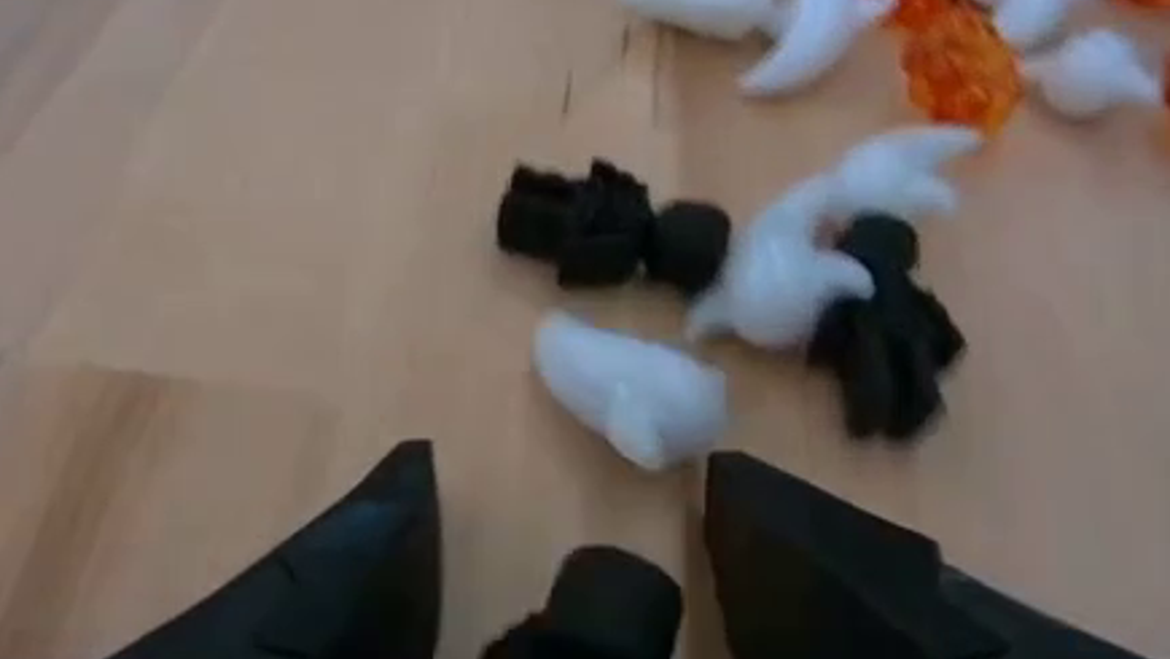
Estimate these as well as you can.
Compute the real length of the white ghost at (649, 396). approximately 3cm
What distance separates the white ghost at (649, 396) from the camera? approximately 11cm
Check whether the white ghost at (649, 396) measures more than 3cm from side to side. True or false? false
